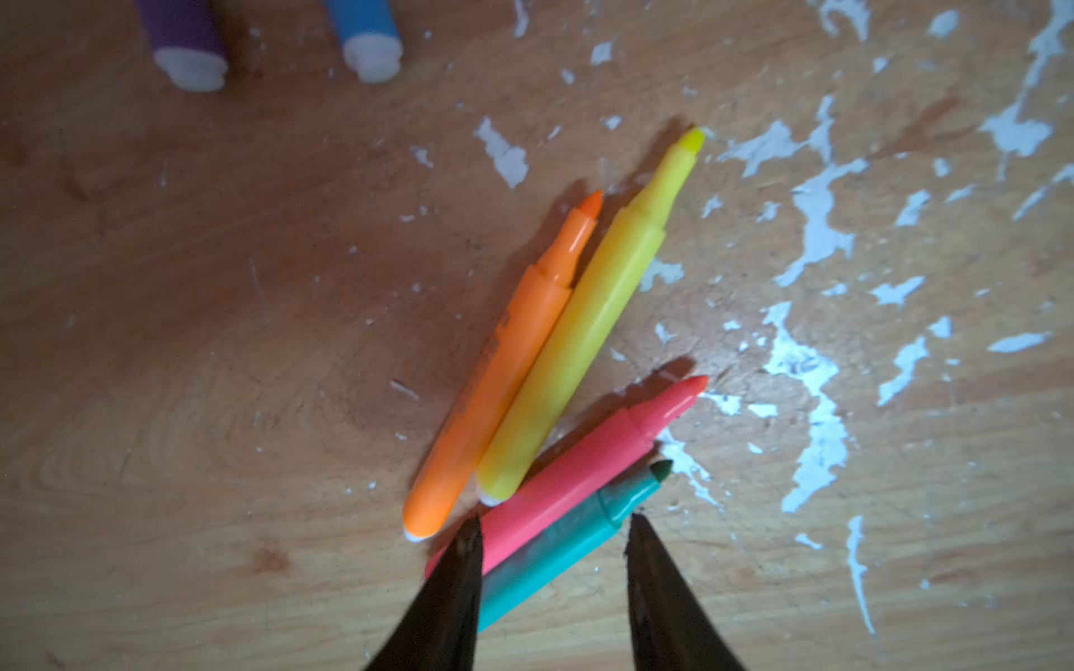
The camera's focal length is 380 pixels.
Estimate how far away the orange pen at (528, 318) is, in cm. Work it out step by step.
Physical span ≈ 12.5 cm
Opposite edges: (409, 539), (597, 192)
Span in pixels = √((597 - 409)² + (539 - 192)²) = 395 px
Depth = focal length · physical span / span in pixels = 380 · 12.5 / 395 = 12.0 cm
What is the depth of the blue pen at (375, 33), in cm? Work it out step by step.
Physical span ≈ 1.4 cm
Opposite edges: (342, 45), (395, 26)
Span in pixels = √((395 - 342)² + (45 - 26)²) = 56 px
Depth = focal length · physical span / span in pixels = 380 · 1.4 / 56 = 9.5 cm
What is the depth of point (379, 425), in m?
0.14
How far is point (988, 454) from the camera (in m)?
0.12
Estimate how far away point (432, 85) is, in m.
0.11
